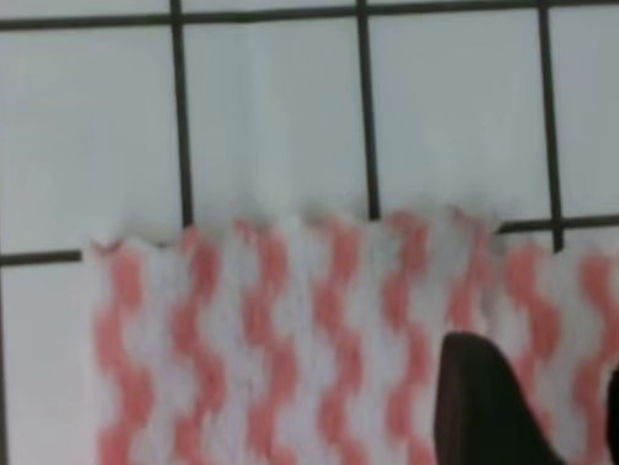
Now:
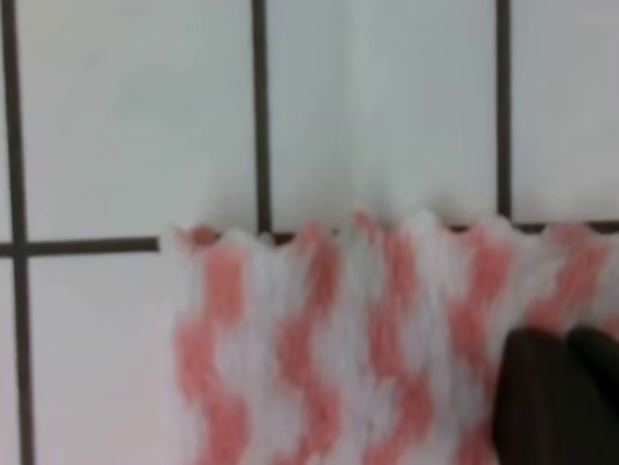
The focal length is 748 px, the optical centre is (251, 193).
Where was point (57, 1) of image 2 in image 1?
[22, 68]
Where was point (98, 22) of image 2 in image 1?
[54, 83]
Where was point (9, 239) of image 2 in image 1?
out of view
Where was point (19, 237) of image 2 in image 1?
out of view
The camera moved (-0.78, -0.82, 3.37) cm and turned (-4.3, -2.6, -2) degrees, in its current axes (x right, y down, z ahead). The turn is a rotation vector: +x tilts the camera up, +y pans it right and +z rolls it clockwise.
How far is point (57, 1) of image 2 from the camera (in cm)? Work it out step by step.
Same point in image 1: (22, 68)
Lens distortion: small
Without the rotation = (22, 68) rotated by (4.3, 2.6, 2) degrees = (61, 4)
Parallax in x = 61 − 57 = 4 px, too small to triangulate
Estimated depth ≈ 11.8 cm
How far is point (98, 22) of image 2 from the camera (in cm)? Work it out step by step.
Same point in image 1: (54, 83)
Lens distortion: small
Without the rotation = (54, 83) rotated by (4.3, 2.6, 2) degrees = (92, 20)
Parallax in x = 92 − 98 = -6 px, too small to triangulate
Estimated depth ≈ 11.9 cm
